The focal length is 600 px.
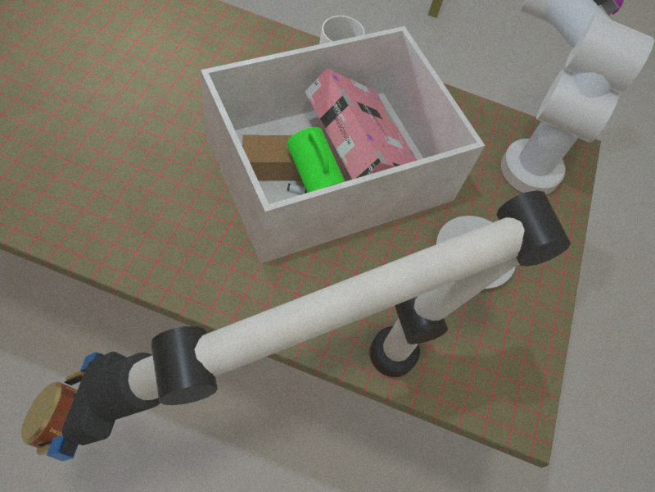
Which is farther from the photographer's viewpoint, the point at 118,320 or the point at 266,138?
the point at 118,320

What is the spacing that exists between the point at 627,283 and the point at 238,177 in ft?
5.008

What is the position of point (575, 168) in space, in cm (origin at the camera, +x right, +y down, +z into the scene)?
(51.8, -16.1, 124.9)

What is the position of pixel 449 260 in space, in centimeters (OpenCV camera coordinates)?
(13.2, 1.5, 64.3)

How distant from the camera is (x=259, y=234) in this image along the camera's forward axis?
0.985m

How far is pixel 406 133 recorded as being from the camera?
1229 millimetres

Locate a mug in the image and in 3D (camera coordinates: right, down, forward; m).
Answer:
[314, 159], at (-0.022, -0.147, 1.017)

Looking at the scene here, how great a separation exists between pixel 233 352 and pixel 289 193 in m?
0.544

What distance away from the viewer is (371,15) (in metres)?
2.455

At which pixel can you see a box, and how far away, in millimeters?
(270,157), 1080 millimeters

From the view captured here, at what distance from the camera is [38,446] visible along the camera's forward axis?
0.778 m

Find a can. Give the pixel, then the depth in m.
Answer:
[47, 414], 0.767 m

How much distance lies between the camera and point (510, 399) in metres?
0.984

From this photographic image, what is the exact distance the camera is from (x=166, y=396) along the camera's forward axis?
600mm

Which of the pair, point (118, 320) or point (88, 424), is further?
point (118, 320)

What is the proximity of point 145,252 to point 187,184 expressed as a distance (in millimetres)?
154

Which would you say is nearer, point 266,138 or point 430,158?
point 430,158

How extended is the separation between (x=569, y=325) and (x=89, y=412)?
0.800 m

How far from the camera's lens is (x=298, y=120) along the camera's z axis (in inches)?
47.56

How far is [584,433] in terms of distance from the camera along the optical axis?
1.712m
